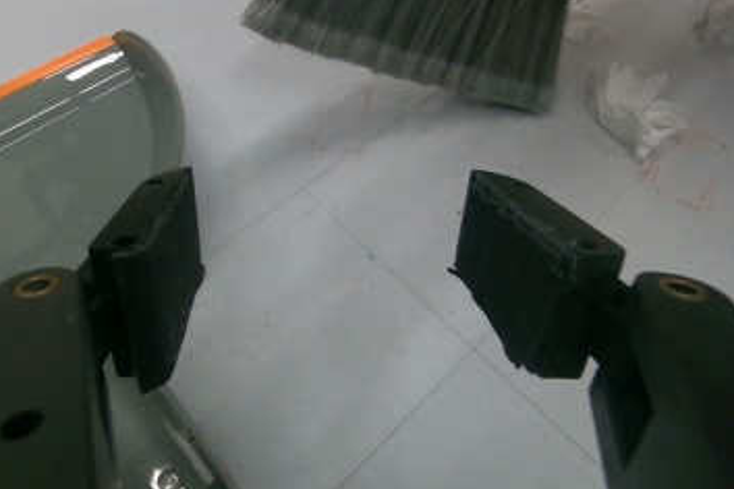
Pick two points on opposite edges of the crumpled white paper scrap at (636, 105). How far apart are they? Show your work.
True size ≈ 4.1 cm
Endpoints: (609, 68), (664, 141)
Size in the image = √((664 − 609)² + (141 − 68)²) = 91 px
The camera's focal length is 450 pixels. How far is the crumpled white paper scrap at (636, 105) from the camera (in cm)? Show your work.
Depth = focal length × true size / size in the image = 450 × 4.1 / 91 = 20.3 cm
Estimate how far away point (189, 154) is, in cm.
20.4
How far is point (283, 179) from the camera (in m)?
0.196
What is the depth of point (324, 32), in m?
0.170
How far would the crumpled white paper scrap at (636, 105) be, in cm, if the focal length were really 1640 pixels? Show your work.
Depth = focal length × true size / size in the image = 1640 × 4.1 / 91 = 73.9 cm
